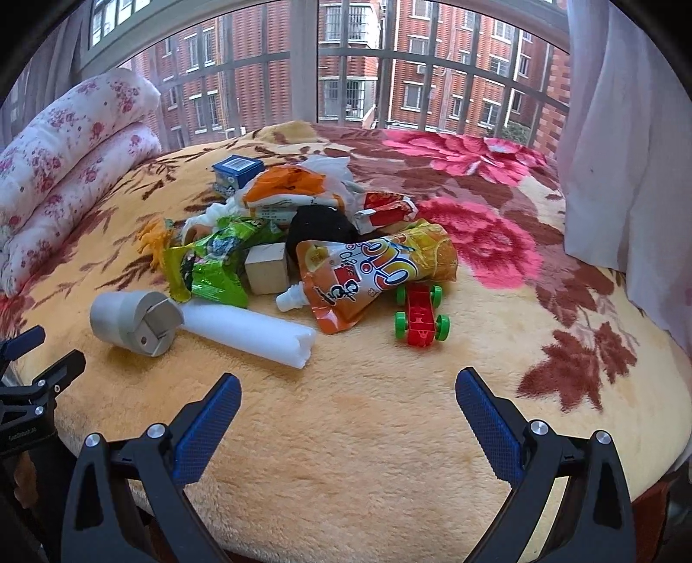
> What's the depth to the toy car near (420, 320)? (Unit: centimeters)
The distance between the lens and the toy car near (420, 320) is 19.6 centimetres.
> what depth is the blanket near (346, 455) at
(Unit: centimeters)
Measured from the camera, the blanket near (346, 455) is 13.2 centimetres away.
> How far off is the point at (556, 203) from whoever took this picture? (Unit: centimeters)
The distance from the camera to the point at (556, 203) comes out to 38.5 centimetres.
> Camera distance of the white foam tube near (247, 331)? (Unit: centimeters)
The camera is separated from the white foam tube near (247, 331) by 17.5 centimetres.
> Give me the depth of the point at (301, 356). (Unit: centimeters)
The image puts the point at (301, 356) at a depth of 16.8 centimetres.
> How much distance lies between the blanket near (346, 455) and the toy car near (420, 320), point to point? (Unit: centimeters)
The distance of the blanket near (346, 455) from the toy car near (420, 320) is about 11.1 centimetres.
